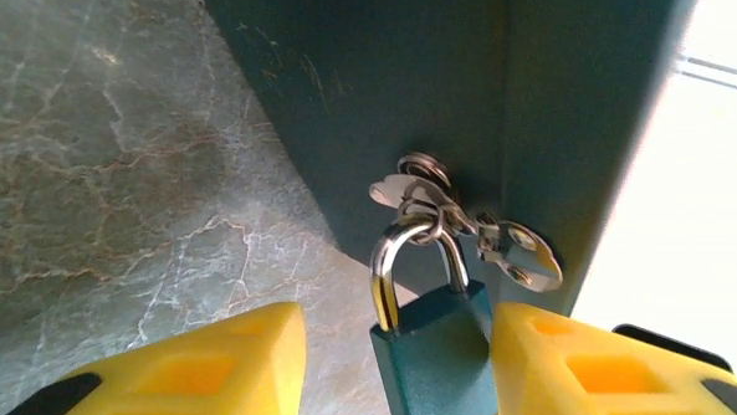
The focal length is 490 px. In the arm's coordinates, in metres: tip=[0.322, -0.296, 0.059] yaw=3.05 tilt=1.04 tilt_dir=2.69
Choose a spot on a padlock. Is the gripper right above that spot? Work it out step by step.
Padlock: at (438, 369)
Where the gripper would land: (397, 326)
Error right in the image ≈ -0.003 m
Error up in the image ≈ -0.001 m
Image right, in the arm's axes = (cos(yaw), sin(yaw)) = (cos(3.05), sin(3.05)) = (-0.996, 0.091)
Image up, in the arm's axes = (-sin(yaw), cos(yaw)) = (-0.091, -0.996)
Move = error right × image right + error up × image up = -0.003 × (-0.996, 0.091) + (-0.001) × (-0.091, -0.996) = (0.003, 0.001) m
Goal = tip + move = (0.322, -0.296) + (0.003, 0.001) = (0.325, -0.295) m
Length of the move = √(0.003² + 0.001²) = 0.003 m
Lined up (within 0.02 m)? 0.003 < 0.02, so yes
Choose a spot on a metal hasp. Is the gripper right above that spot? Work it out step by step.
Metal hasp: at (516, 254)
Where the gripper would land: (397, 326)
Error right in the image ≈ 0.019 m
Error up in the image ≈ 0.012 m
Image right, in the arm's axes = (cos(yaw), sin(yaw)) = (cos(3.05), sin(3.05)) = (-0.996, 0.091)
Image up, in the arm's axes = (-sin(yaw), cos(yaw)) = (-0.091, -0.996)
Move = error right × image right + error up × image up = 0.019 × (-0.996, 0.091) + 0.012 × (-0.091, -0.996) = (-0.020, -0.010) m
Goal = tip + move = (0.322, -0.296) + (-0.020, -0.010) = (0.302, -0.306) m
Length of the move = √((-0.020)² + (-0.010)²) = 0.022 m
Lined up (within 0.02 m)? 0.022 ≥ 0.02, so no
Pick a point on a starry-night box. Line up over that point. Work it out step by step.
Starry-night box: at (374, 9)
Where the gripper would land: (397, 326)
Error right in the image ≈ 0.014 m, after correcting for the viewing angle (in raw pixels, the point is left of the landing spot)
Error up in the image ≈ 0.058 m
Image right, in the arm's axes = (cos(yaw), sin(yaw)) = (cos(3.05), sin(3.05)) = (-0.996, 0.091)
Image up, in the arm's axes = (-sin(yaw), cos(yaw)) = (-0.091, -0.996)
Move = error right × image right + error up × image up = 0.014 × (-0.996, 0.091) + 0.058 × (-0.091, -0.996) = (-0.019, -0.056) m
Goal = tip + move = (0.322, -0.296) + (-0.019, -0.056) = (0.303, -0.352) m
Length of the move = √((-0.019)² + (-0.056)²) = 0.059 m
Lined up before the move (within 0.02 m)? 0.059 ≥ 0.02, so no
